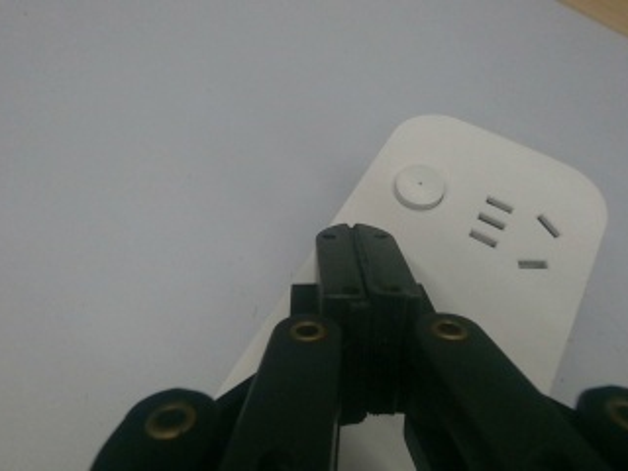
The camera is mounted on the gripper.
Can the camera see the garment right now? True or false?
False

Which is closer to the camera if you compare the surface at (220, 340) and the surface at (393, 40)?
The surface at (220, 340)

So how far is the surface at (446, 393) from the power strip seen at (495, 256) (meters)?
0.070 m

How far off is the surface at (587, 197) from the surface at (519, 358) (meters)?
0.055 m

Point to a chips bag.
Not in this picture

